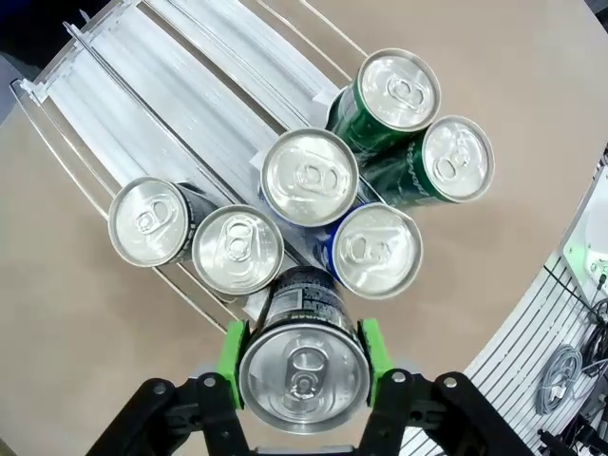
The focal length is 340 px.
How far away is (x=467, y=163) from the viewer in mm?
186

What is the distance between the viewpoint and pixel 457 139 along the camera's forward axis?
0.608 ft

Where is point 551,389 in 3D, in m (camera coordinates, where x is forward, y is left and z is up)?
(0.507, -0.497, -0.319)

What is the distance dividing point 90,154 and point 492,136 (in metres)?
0.43

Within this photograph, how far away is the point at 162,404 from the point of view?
3.55 inches

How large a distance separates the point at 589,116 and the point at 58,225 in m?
0.70

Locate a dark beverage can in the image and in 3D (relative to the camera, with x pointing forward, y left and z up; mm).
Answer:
(302, 375), at (114, 1, -51)

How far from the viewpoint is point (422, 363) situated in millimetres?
339

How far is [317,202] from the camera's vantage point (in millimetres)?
176

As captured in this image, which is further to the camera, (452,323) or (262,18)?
(452,323)

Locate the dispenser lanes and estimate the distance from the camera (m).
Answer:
[180, 85], 0.294 m

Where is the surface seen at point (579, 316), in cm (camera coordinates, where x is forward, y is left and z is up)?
(52.2, -56.1, -17.6)

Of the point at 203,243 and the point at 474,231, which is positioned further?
the point at 474,231

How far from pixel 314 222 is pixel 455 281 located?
23.3 cm

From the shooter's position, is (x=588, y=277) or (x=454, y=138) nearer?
(x=454, y=138)

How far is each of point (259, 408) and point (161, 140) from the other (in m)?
0.26

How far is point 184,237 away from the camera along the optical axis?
187 millimetres

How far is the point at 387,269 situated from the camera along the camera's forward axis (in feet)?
0.60

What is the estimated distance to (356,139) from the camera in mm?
219
